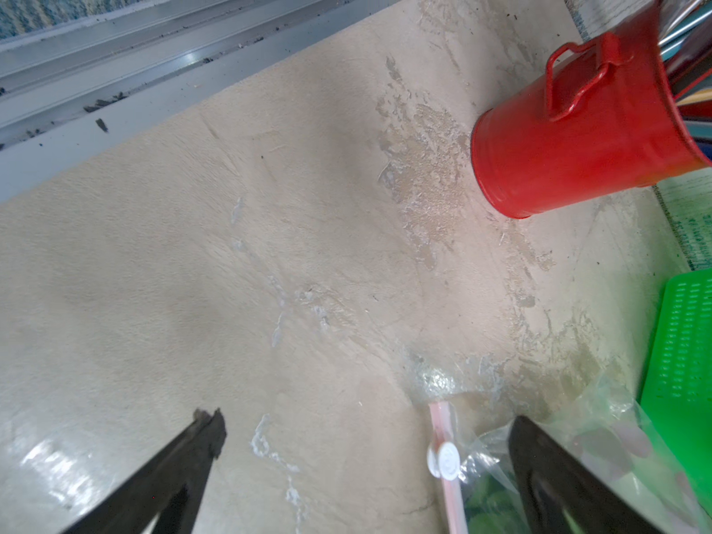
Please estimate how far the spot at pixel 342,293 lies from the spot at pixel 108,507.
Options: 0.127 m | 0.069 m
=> 0.127 m
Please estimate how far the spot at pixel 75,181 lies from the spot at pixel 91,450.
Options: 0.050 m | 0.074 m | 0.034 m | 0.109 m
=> 0.109 m
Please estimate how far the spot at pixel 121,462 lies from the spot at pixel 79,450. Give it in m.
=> 0.016 m
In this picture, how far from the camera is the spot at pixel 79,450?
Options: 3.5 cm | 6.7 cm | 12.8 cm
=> 12.8 cm
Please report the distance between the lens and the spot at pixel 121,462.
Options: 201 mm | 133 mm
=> 133 mm
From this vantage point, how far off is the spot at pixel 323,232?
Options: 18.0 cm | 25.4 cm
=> 18.0 cm
